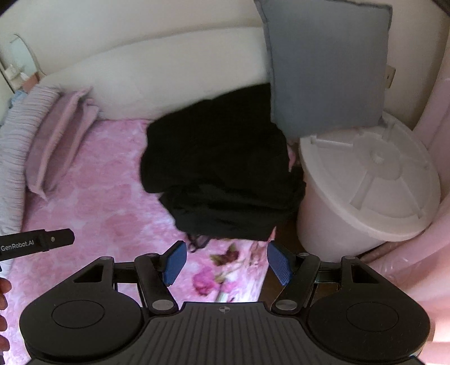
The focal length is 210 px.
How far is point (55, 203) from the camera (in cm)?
59.2
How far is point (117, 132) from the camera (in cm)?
70.4
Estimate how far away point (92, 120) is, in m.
0.735
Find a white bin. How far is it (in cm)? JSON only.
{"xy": [374, 189], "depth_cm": 42.9}
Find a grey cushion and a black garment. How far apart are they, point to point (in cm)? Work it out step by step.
Grey cushion: pixel (327, 48), depth: about 35.2 cm
Black garment: pixel (216, 156), depth: about 46.4 cm
Offset across the image: about 35.7 cm
Depth offset = 46.4 - 35.2 = 11.2 cm
Total distance = sqrt(offset across the image^2 + depth offset^2) = sqrt(35.7^2 + 11.2^2) = 37.4 cm
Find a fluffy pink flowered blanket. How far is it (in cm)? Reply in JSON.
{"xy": [100, 199], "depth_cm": 55.8}
